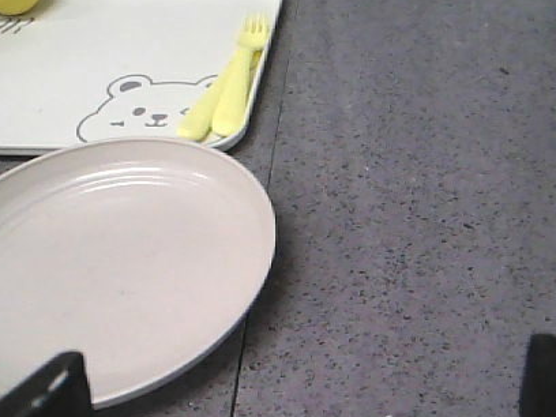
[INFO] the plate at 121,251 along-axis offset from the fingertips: 27 cm
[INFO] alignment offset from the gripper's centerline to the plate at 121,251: left by 11 cm and down by 9 cm
